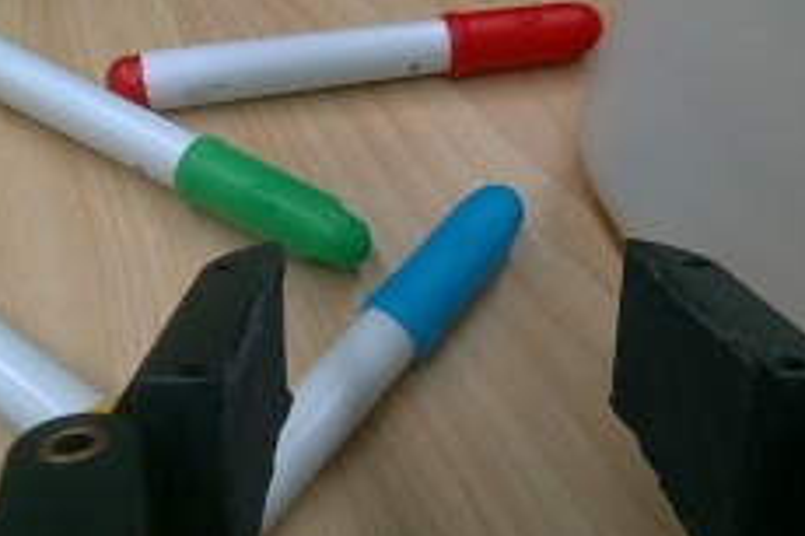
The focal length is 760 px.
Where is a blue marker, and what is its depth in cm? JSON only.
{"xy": [400, 317], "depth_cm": 15.6}
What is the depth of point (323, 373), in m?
0.149
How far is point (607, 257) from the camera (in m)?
0.187
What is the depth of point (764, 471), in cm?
7.2
